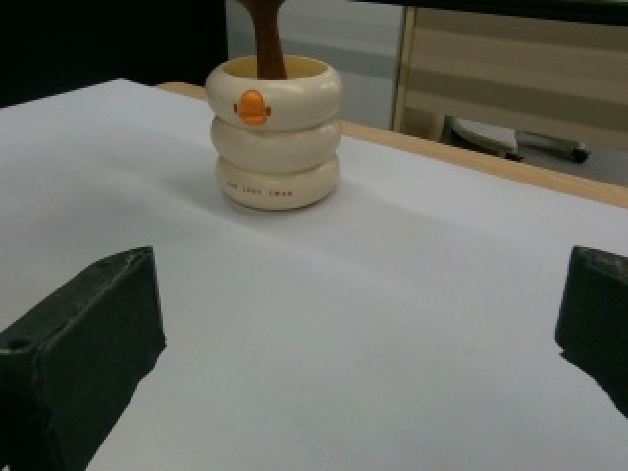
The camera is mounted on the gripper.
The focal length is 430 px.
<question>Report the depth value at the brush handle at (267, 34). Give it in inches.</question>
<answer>Approximately 12 inches</answer>
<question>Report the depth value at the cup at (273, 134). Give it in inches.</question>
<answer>Approximately 12 inches</answer>
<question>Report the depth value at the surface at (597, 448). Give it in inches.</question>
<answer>Approximately 7 inches</answer>
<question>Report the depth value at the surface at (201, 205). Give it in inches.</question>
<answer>Approximately 14 inches</answer>
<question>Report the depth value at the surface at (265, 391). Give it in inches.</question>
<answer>Approximately 8 inches</answer>
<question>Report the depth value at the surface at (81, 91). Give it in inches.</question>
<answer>Approximately 23 inches</answer>
